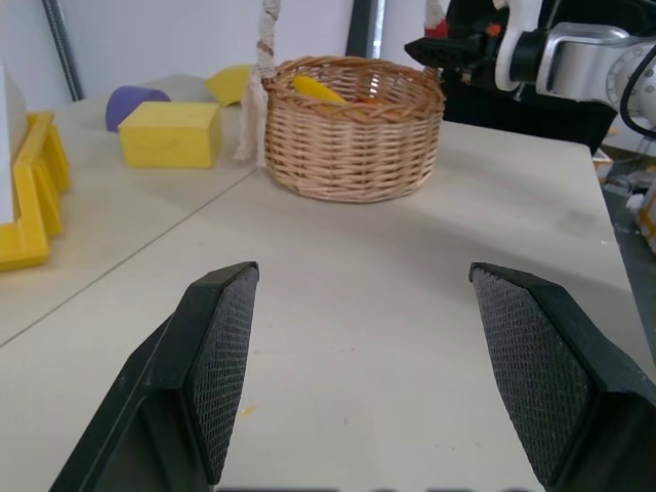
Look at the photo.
[INFO] the surface at (222, 416) vs the basket at (353, 142) nearer: The surface at (222, 416)
[INFO] depth reading for the surface at (237, 221): 0.390 m
[INFO] nearer to lens (the surface at (431, 162) / the surface at (506, 239)): The surface at (506, 239)
